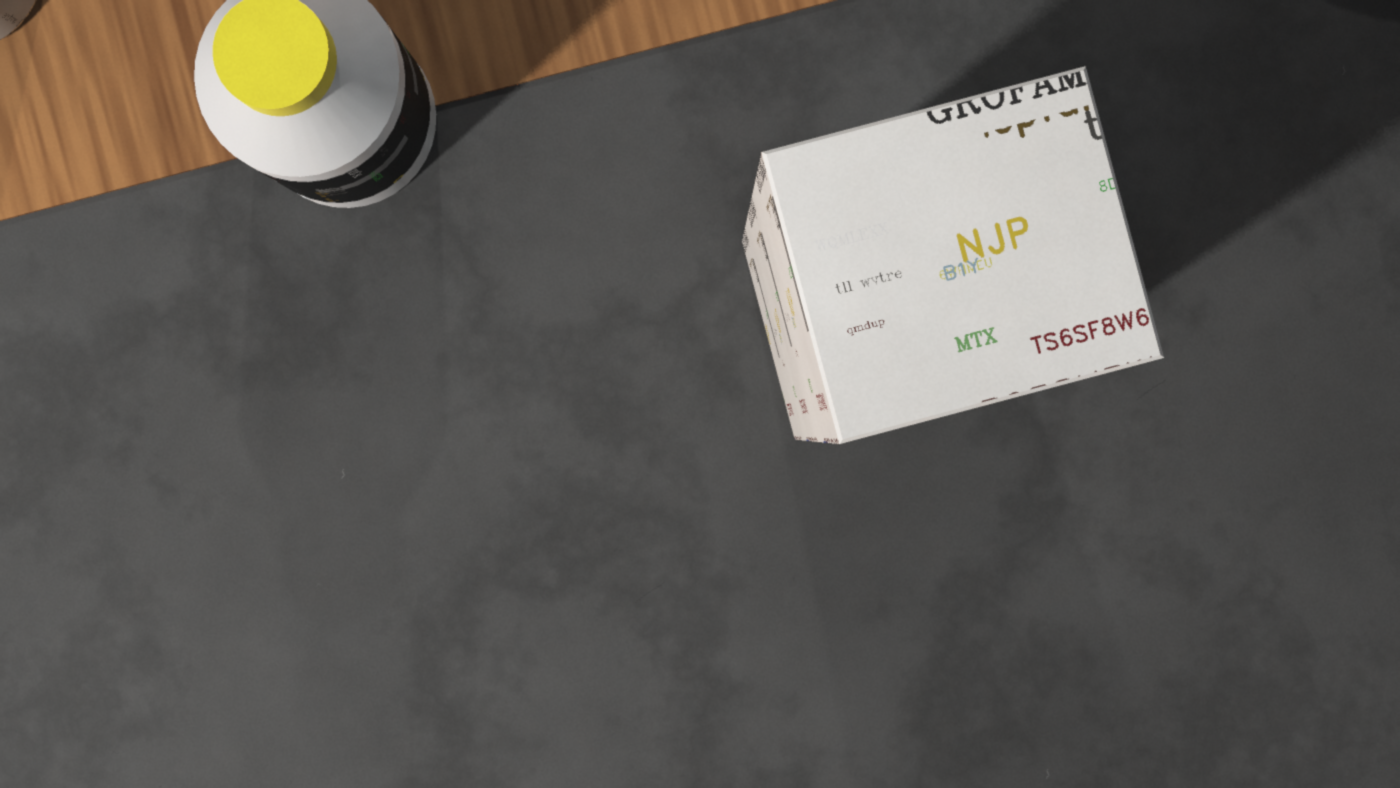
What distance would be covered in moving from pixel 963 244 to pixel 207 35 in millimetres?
239

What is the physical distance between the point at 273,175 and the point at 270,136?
2.1cm

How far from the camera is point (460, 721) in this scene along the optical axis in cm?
65.8

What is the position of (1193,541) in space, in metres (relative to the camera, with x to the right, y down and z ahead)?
(0.155, 0.046, 0.659)

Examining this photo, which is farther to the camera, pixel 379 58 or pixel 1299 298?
pixel 1299 298

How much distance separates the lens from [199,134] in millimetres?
660

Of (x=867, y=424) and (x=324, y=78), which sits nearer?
(x=867, y=424)

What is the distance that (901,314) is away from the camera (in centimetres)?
44.7

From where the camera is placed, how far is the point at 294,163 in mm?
574

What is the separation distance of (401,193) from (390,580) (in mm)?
122

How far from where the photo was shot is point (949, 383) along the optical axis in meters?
0.446

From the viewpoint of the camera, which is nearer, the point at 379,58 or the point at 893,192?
the point at 893,192

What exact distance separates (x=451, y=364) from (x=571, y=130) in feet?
0.271

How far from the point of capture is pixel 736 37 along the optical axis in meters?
0.662

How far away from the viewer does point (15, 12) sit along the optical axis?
646mm

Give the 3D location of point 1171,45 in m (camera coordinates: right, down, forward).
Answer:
(0.148, -0.110, 0.662)

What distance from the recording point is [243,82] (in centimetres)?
54.3

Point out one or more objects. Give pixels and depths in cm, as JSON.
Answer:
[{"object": "box", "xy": [945, 261], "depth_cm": 44.7}]
